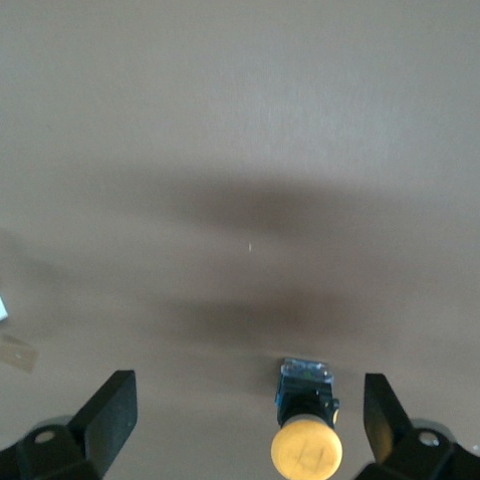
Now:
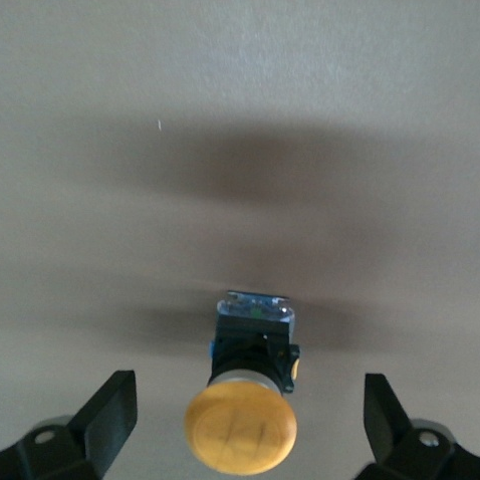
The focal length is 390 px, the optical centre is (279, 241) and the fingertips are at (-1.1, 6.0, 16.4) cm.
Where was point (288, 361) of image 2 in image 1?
[332, 409]
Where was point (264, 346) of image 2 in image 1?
[317, 399]
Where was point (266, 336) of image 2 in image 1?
[318, 393]
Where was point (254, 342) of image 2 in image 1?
[310, 397]
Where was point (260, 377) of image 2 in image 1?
[316, 418]
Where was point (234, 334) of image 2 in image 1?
[295, 390]
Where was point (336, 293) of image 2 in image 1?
[365, 362]
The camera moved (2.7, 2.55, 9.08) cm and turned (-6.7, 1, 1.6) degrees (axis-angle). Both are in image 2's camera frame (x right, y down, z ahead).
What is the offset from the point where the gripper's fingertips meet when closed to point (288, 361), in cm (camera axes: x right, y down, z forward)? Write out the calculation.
Match in image 1: (332, 409)
Lens distortion: small
Corrected for the turn = (332, 409) rotated by (6.7, -1, -1.6) degrees = (327, 356)
Shift in x = 327 - 288 = 39 px
Pixels from centre = 327 - 279 = 48 px
Depth = (focal length · move right - pixels from centre · move ahead) / shift = (390 · 2.7 - 48 · 9.08) / 39 = (1053 - 435.84) / 39 = 617.16 / 39 = 15.8 cm
Right of the camera = (x - centre x) · depth / focal length = (288 - 279) · 15.8 / 390 = 0.4 cm
Down from the camera = (y - centre y) · depth / focal length = (361 - 241) · 15.8 / 390 = 4.9 cm
From the fingertips = (right, down, depth) - fingertips = (0.4, 4.9, 15.8) - (-1.1, 6.0, 16.4) = (1.5, -1.1, -0.6) cm
Between the fingers? maybe
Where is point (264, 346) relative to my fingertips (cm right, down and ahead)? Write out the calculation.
Match in image 1: (317, 399)
Lens distortion: small
Corrected for the turn = (317, 399) rotated by (6.7, -1, -1.6) degrees = (312, 347)
Shift in x = 312 - 264 = 48 px
Pixels from centre = 312 - 279 = 33 px
Depth = (focal length · move right - pixels from centre · move ahead) / shift = (390 · 2.7 - 33 · 9.08) / 48 = (1053 - 299.64) / 48 = 753.36 / 48 = 15.7 cm
Right of the camera = (x - centre x) · depth / focal length = (264 - 279) · 15.7 / 390 = -0.6 cm
Down from the camera = (y - centre y) · depth / focal length = (346 - 241) · 15.7 / 390 = 4.2 cm
From the fingertips = (right, down, depth) - fingertips = (-0.6, 4.2, 15.7) - (-1.1, 6.0, 16.4) = (0.5, -1.8, -0.7) cm
Between the fingers? no
